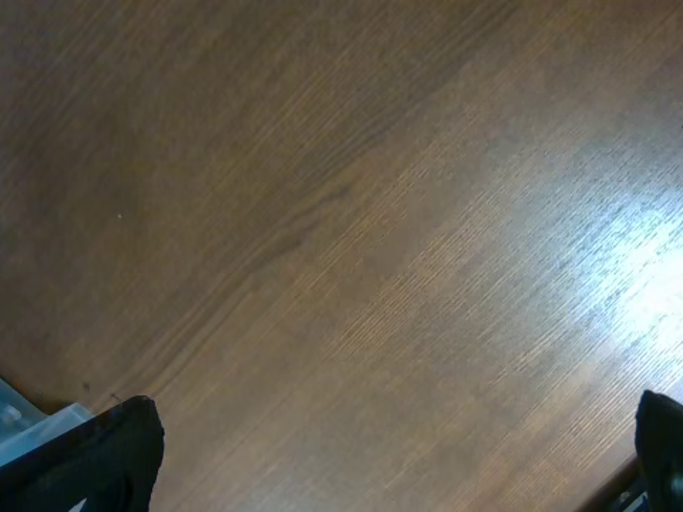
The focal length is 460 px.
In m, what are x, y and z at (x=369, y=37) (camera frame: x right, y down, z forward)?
(0.020, -0.149, 0.313)

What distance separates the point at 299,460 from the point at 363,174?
0.225 metres

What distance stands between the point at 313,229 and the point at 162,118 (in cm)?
12.8

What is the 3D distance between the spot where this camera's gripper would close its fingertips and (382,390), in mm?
266

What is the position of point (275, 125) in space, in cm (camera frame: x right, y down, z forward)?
(-4.5, -9.1, 32.5)

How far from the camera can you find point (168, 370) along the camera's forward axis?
0.356 metres

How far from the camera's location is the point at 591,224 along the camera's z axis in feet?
1.062

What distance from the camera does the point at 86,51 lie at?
0.326m

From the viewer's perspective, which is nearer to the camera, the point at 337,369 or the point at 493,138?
the point at 493,138

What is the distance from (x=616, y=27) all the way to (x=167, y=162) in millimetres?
328

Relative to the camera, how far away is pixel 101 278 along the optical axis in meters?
0.348

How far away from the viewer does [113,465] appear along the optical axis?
8.2 centimetres

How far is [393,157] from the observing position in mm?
324

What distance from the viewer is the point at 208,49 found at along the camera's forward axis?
320 mm

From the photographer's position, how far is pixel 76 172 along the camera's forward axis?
0.338 meters

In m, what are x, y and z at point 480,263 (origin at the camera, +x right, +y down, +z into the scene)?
(0.102, 0.006, 0.332)

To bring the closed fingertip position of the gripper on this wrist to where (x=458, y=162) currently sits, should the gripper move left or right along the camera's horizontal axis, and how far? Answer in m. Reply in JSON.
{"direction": "right", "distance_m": 0.076}

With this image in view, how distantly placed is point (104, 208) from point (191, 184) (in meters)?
0.065

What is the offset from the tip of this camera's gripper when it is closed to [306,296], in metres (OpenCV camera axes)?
(-0.033, -0.005, 0.248)

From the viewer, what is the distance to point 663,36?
302 millimetres

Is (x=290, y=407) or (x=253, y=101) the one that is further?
(x=290, y=407)

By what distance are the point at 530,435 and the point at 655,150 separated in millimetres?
235

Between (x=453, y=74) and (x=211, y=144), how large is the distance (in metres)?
0.175

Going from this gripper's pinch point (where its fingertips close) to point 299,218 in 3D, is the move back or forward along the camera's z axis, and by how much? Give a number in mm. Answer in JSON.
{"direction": "forward", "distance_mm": 240}

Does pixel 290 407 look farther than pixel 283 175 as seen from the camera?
Yes
